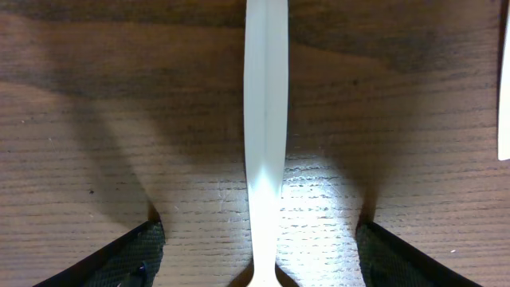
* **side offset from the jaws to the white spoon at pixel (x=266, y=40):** 0.003 meters right
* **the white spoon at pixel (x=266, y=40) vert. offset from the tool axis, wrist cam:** 0.067 meters up
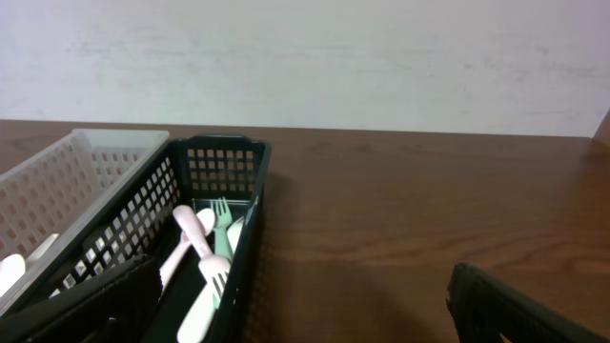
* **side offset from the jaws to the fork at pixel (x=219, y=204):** 0.103 meters left
